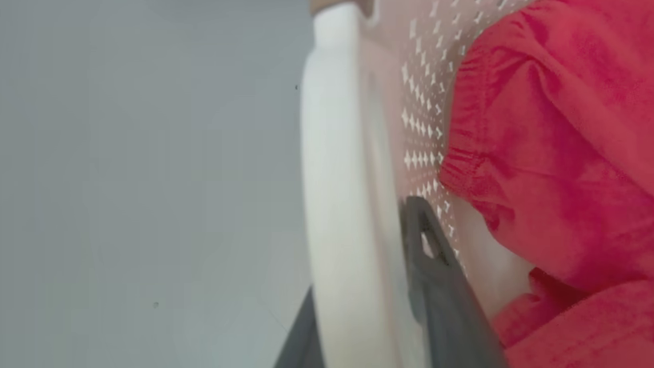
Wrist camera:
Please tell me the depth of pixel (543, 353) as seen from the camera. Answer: 13.4 centimeters.
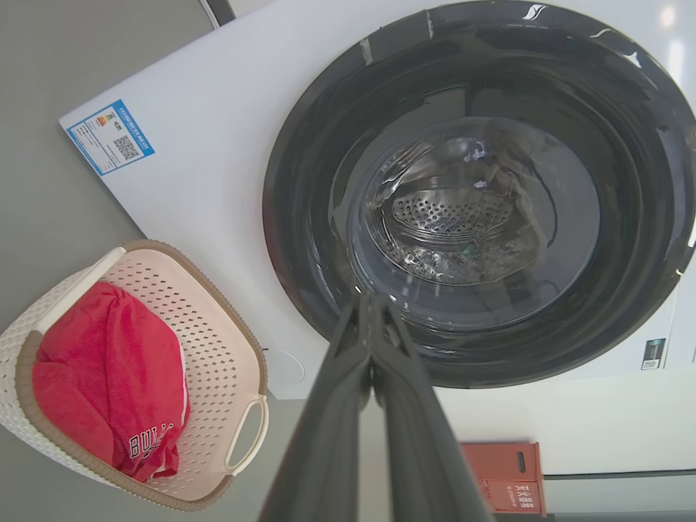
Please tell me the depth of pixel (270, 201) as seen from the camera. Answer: 44.3 centimeters.
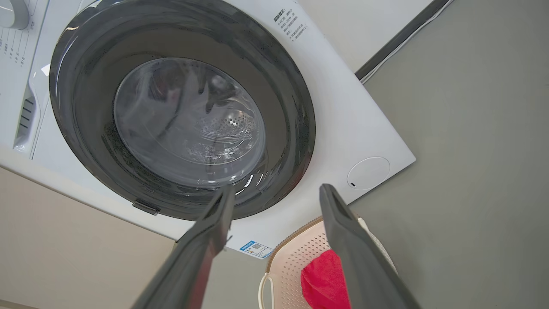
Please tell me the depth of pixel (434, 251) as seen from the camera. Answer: 41.2 centimeters.
